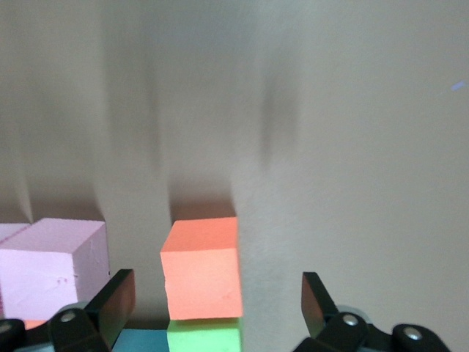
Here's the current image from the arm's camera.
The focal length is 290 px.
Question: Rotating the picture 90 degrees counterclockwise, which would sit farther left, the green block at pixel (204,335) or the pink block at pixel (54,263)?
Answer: The pink block

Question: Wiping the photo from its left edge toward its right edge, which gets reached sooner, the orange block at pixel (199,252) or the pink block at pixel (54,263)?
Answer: The pink block

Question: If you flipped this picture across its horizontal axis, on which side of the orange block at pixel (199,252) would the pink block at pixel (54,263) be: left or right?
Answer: Left

